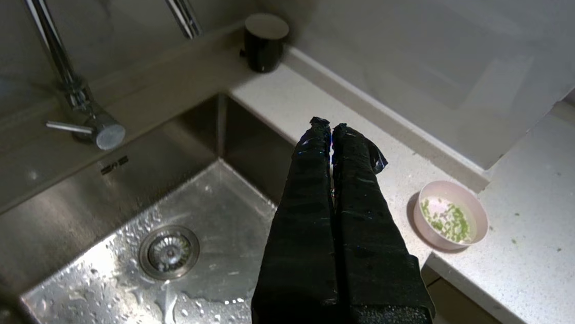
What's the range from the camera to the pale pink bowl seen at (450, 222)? That's 57.7 centimeters.
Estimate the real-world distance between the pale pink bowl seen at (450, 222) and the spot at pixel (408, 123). approx 20.7 centimeters
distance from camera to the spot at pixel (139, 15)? I'd estimate 59.2 centimeters.
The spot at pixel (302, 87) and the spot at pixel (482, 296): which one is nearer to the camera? The spot at pixel (482, 296) sits closer.
